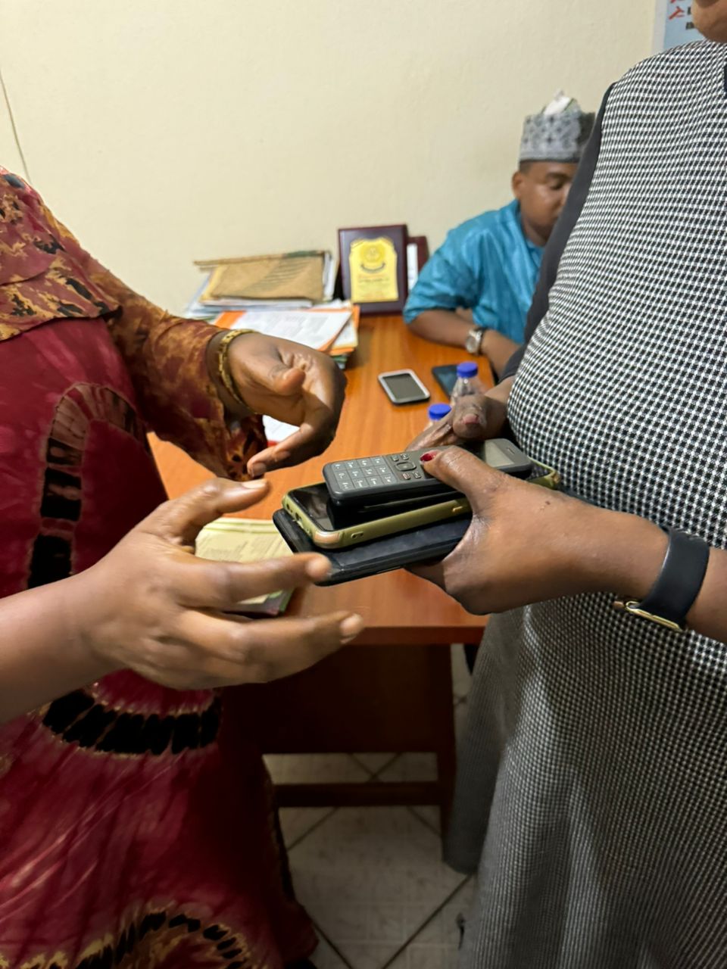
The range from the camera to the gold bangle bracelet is 72.7 centimeters.
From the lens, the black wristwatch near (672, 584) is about 48.3 centimeters away.
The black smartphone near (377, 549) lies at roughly 53.6 centimeters from the camera.
